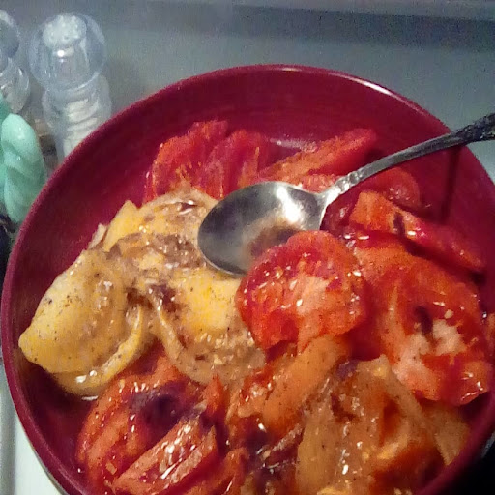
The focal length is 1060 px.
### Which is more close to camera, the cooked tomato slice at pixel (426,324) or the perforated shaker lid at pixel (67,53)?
The cooked tomato slice.

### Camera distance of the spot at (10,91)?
50.7 cm.

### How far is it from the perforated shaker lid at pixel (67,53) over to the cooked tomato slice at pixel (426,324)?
21.8 cm.

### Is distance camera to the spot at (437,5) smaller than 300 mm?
No.

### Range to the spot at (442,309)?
39.4 cm.

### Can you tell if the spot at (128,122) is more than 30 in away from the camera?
No.

